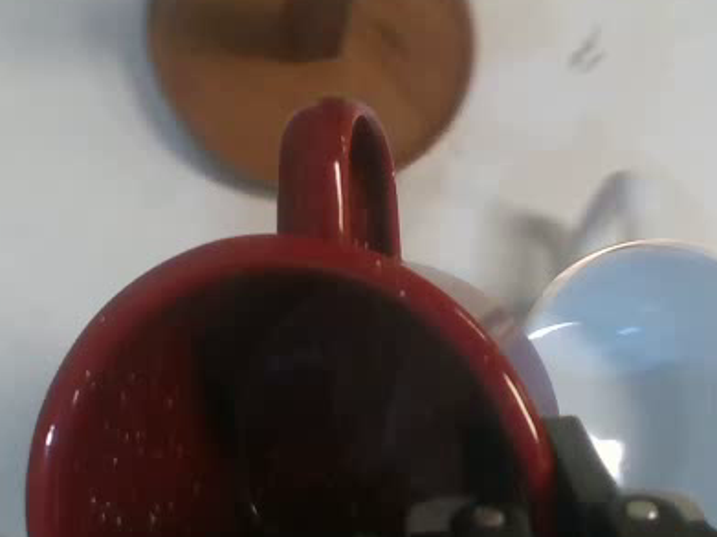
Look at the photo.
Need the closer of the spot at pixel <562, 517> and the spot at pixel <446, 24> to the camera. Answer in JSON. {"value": "spot at pixel <562, 517>"}
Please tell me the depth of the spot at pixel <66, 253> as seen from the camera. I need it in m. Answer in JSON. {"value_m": 0.473}
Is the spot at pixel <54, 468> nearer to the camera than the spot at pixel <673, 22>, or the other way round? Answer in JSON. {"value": "spot at pixel <54, 468>"}
